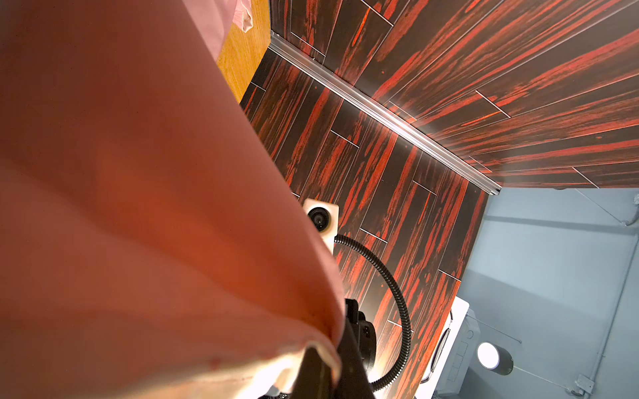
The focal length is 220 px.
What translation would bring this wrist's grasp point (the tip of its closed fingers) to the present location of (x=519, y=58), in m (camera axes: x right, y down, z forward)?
(0.332, -0.289, 0.299)

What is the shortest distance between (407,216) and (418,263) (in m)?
0.163

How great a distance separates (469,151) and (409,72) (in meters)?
0.349

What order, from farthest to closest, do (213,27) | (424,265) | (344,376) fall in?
(424,265) > (213,27) > (344,376)

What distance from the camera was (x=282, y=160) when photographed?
69.5 cm

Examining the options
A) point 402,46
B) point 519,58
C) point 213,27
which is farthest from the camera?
point 402,46

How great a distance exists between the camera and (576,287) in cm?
202.2

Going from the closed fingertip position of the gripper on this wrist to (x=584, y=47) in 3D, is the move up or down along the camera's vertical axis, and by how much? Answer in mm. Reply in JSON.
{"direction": "up", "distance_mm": 271}

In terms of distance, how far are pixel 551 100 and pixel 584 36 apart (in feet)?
0.436

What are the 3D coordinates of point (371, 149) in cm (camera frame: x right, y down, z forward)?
(14.4, -17.2, 76.1)

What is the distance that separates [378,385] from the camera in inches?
8.62

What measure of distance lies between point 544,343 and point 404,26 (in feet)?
9.344

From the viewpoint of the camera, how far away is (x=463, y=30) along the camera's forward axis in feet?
1.299

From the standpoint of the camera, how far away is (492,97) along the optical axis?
494 mm

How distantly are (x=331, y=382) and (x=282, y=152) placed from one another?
0.675 metres

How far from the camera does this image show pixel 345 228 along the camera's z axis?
741 mm

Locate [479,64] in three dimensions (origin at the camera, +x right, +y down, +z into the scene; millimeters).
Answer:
(292, -256, 440)

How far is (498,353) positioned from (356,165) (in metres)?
1.718

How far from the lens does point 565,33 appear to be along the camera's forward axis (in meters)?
0.330

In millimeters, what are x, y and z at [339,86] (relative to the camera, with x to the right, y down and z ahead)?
(33, -346, 709)

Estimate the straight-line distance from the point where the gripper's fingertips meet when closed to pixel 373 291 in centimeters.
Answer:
72.3

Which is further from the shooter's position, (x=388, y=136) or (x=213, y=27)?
(x=388, y=136)

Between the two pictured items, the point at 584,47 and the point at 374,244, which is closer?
the point at 584,47

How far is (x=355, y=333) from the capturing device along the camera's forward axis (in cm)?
19.7

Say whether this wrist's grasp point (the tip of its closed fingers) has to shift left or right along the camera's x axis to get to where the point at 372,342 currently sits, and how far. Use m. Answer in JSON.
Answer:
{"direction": "right", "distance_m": 0.049}

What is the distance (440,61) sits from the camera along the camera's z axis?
475 millimetres

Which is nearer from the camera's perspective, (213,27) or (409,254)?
(213,27)
